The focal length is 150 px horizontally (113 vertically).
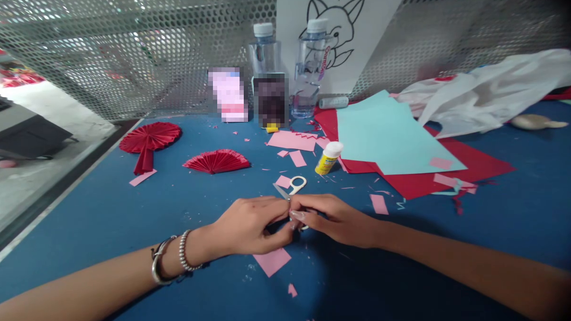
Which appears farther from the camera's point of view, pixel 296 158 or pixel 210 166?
pixel 296 158

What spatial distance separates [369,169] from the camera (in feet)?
0.985

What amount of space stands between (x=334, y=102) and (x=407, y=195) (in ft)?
1.088

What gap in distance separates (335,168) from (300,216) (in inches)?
6.35

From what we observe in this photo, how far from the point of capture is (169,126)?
0.370 m

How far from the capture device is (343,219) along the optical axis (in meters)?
0.174

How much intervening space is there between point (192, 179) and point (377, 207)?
32.8 cm

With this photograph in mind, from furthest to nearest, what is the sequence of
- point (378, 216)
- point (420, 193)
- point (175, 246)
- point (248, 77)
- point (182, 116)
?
point (182, 116) → point (248, 77) → point (420, 193) → point (378, 216) → point (175, 246)

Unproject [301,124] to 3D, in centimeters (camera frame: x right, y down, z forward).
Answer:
(3.9, -12.6, 39.9)

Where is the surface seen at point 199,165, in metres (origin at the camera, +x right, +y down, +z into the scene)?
(-0.173, 0.015, 0.280)

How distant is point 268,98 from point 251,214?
0.331 meters

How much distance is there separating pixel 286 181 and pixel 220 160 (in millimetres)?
144

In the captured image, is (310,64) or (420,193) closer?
(420,193)

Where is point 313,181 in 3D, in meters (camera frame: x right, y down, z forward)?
(0.050, 0.050, 0.284)

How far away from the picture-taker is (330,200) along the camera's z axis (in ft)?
0.625

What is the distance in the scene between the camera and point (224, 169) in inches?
11.21

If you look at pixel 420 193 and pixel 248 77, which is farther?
pixel 248 77

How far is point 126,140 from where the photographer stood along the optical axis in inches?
13.05

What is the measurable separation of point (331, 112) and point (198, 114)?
0.410 metres

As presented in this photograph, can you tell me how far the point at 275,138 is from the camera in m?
0.361

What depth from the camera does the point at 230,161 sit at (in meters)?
0.288

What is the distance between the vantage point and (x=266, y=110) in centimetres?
34.8

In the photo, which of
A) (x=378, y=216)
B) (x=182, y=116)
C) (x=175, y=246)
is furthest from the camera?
(x=182, y=116)
